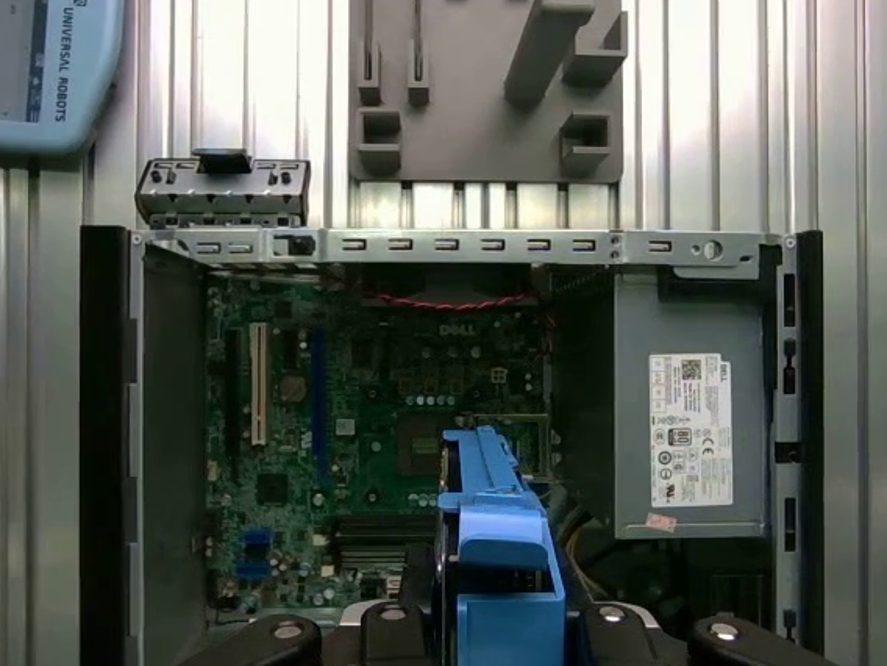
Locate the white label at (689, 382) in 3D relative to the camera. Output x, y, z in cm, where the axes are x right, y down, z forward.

12.3, 2.4, 31.3

